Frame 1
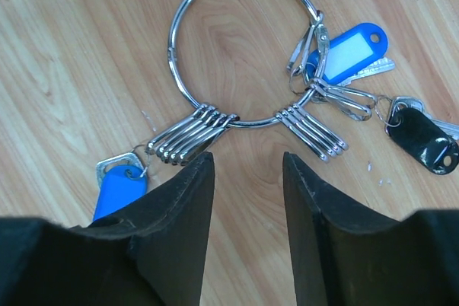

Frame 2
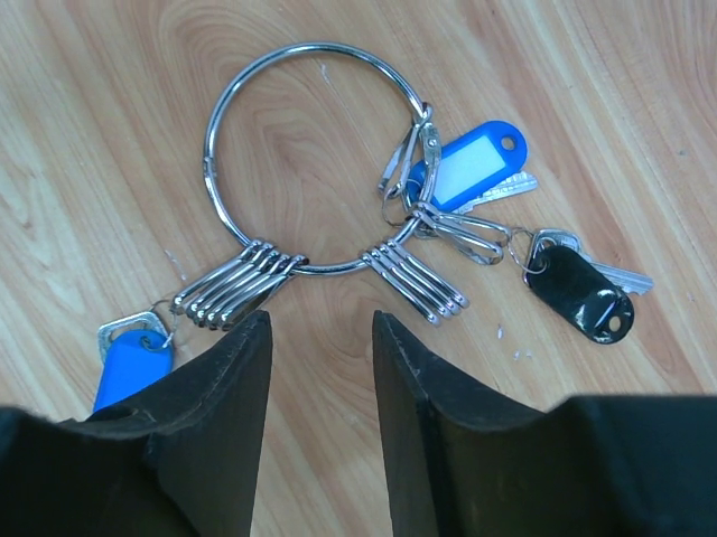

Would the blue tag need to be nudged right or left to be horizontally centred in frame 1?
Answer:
left
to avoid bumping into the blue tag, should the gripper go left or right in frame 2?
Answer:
left
